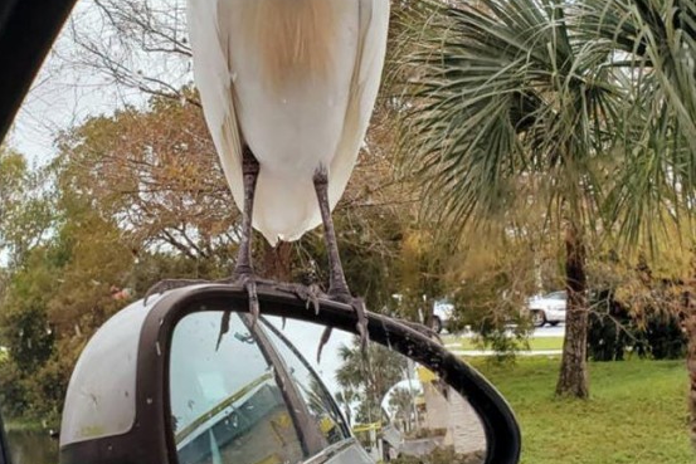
**Question:** Give the depth of the mirror glass relative to the camera. Roughly is fine.
**Answer:** 0.90 metres

**Question:** What's the distance from my viewpoint to the white mirror cover? Roughly is fine.
**Answer:** 0.94 metres

**Question:** So how far away from us is the spot at <491, 447> in this picture? Roughly is fine.
**Answer:** 0.84 metres

**Question:** Does the cattle egret at <287, 27> lie beyond 0.4 metres of the camera?
**Answer:** yes

